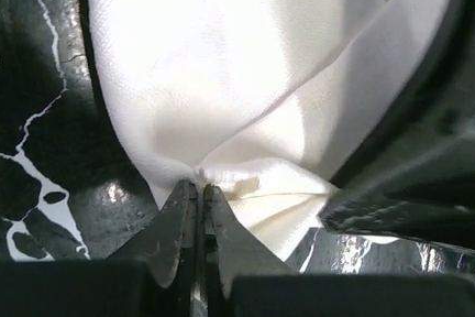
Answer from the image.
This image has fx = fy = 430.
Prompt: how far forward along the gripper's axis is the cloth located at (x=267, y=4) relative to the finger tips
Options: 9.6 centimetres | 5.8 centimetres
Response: 5.8 centimetres

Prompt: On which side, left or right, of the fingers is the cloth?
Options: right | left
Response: right

